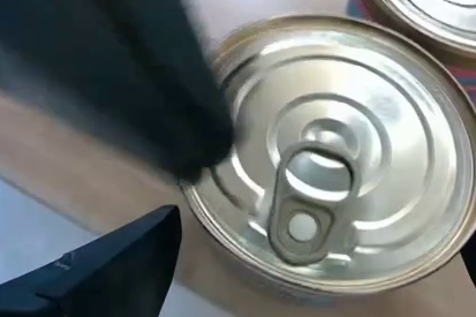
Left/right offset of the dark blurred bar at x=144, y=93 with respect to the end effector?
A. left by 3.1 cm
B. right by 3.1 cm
A
